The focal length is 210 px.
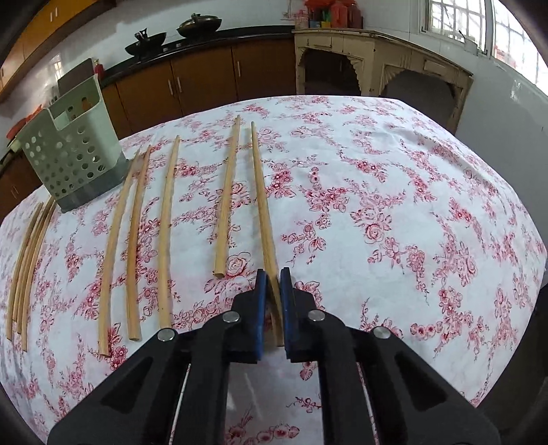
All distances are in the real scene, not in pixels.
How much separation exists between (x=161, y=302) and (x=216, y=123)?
0.268 metres

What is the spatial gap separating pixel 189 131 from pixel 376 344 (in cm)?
32.8

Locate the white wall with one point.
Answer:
(247, 14)

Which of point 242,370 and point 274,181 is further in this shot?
point 274,181

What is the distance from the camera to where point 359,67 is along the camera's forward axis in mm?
581

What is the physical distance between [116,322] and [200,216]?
0.363ft

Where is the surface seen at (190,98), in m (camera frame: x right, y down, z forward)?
(-0.526, -0.789, 1.101)

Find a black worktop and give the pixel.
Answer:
(191,42)

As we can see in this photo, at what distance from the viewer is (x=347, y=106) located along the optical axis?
0.333m

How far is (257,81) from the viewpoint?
1.159 metres

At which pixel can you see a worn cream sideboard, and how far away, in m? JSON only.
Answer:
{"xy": [380, 64], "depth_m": 0.515}

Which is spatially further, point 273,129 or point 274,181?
point 273,129

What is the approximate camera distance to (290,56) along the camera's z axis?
106.6cm

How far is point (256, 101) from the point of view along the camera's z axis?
342mm

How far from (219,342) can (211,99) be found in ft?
4.684

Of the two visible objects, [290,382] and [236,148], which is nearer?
[290,382]

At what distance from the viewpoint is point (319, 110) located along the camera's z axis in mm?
311

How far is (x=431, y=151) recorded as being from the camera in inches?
9.32

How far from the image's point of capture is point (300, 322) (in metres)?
0.078

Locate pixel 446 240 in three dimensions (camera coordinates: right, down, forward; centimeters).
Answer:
(15.3, 1.6, 14.0)
